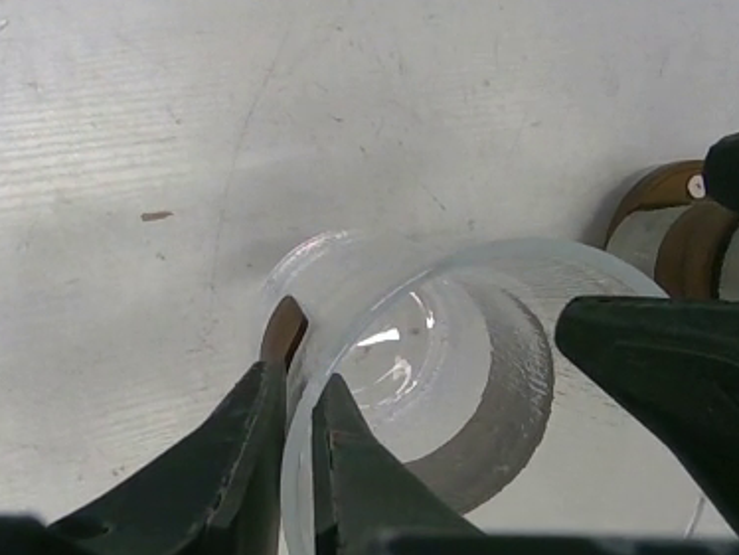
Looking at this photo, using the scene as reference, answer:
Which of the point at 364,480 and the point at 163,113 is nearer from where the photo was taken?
the point at 364,480

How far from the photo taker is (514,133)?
1.240 ft

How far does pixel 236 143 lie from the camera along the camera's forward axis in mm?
330

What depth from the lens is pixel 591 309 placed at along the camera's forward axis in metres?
0.14

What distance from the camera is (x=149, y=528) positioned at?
7.3 cm

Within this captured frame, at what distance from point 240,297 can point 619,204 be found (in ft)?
0.61

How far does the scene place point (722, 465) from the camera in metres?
0.13

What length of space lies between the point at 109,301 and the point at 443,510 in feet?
0.86

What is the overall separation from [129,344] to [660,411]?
239 millimetres

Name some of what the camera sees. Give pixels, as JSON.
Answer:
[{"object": "clear cup", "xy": [489, 405]}]

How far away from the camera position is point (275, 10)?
1.087ft

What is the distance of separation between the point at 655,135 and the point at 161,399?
278mm

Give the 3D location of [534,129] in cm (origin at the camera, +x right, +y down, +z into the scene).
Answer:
(7.9, -7.1, 38.1)

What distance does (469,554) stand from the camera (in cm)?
3.3

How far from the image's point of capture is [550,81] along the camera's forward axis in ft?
1.25

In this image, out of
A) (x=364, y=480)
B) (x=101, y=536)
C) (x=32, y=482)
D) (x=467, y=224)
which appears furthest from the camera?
(x=467, y=224)

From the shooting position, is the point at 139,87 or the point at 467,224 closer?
the point at 139,87

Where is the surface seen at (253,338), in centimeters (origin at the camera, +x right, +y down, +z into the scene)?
(-5.1, 2.7, 34.0)
